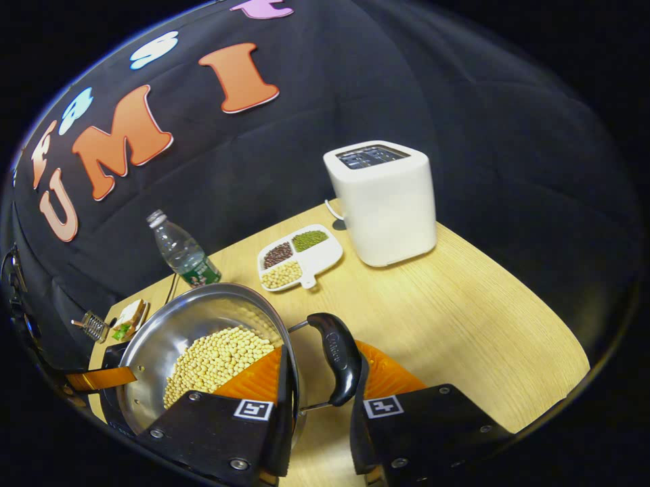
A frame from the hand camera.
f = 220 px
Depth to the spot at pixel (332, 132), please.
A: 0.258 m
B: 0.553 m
B
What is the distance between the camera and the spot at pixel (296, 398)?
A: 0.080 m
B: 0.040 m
A
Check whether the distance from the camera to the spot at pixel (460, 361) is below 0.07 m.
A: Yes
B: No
B
